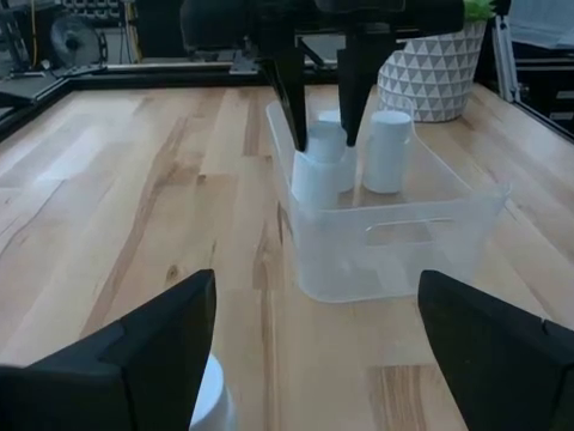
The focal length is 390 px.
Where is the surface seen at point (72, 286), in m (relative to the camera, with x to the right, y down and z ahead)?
(-0.168, 0.056, 0.299)

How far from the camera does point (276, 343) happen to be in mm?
255

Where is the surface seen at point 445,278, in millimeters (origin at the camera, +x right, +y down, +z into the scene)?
(40, 16, 99)

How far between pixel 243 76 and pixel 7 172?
43.9 cm

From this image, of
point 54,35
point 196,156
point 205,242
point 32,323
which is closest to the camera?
point 32,323

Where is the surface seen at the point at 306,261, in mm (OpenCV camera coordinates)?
(14, 32, 269)

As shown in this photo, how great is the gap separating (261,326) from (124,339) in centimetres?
20.7

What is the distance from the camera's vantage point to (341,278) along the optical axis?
10.67 inches

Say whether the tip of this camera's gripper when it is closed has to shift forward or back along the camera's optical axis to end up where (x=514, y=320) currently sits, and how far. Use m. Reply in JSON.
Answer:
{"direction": "back", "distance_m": 0.035}

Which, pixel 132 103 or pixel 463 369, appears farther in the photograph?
pixel 132 103

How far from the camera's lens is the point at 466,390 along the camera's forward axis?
84mm

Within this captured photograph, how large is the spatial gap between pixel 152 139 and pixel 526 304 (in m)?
0.475

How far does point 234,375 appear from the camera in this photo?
0.236 meters

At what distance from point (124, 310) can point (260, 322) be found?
0.330 ft

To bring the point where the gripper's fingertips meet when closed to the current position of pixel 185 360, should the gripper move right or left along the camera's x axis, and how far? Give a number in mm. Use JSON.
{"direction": "left", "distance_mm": 31}

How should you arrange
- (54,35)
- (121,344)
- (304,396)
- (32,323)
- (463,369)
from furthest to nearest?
(54,35)
(32,323)
(304,396)
(463,369)
(121,344)

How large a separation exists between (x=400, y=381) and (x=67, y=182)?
40.3cm

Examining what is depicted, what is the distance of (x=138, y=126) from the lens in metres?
0.578

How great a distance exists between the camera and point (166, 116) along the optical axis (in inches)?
24.01

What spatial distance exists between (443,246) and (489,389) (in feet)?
0.661

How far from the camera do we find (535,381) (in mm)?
64

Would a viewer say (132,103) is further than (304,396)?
Yes

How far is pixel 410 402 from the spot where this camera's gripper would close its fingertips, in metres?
0.155

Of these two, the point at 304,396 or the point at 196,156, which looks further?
the point at 196,156

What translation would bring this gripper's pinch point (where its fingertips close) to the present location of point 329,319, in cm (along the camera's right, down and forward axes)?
(2.1, 5.3, 16.3)

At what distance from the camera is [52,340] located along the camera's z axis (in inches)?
10.10

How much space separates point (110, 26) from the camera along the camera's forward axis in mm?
3476
